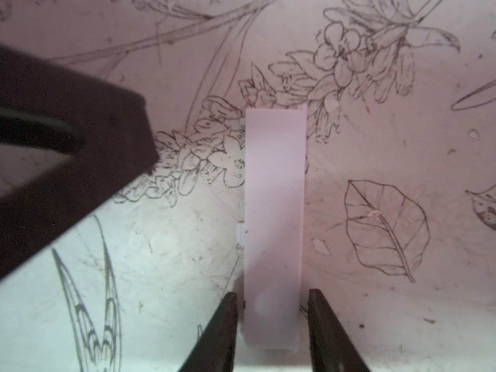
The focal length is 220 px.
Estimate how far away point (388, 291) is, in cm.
9.8
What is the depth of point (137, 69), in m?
0.09
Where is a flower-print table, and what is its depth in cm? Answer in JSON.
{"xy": [407, 309], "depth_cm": 9.9}
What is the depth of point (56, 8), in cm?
8.6
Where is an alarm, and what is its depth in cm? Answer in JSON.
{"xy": [274, 206], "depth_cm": 9.0}
